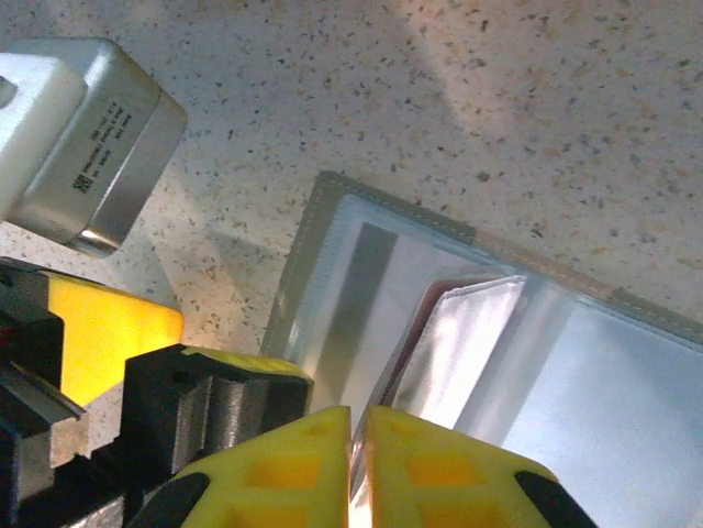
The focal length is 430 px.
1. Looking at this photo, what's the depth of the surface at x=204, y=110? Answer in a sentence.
In camera coordinates, the surface at x=204, y=110 has a depth of 7.2 inches.
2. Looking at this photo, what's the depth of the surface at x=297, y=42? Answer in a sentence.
In camera coordinates, the surface at x=297, y=42 has a depth of 6.5 inches.
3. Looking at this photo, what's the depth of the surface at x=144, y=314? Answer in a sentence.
In camera coordinates, the surface at x=144, y=314 has a depth of 6.9 inches.
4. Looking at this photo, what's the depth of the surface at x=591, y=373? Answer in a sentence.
In camera coordinates, the surface at x=591, y=373 has a depth of 5.0 inches.
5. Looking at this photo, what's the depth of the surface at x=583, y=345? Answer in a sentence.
In camera coordinates, the surface at x=583, y=345 has a depth of 5.0 inches.
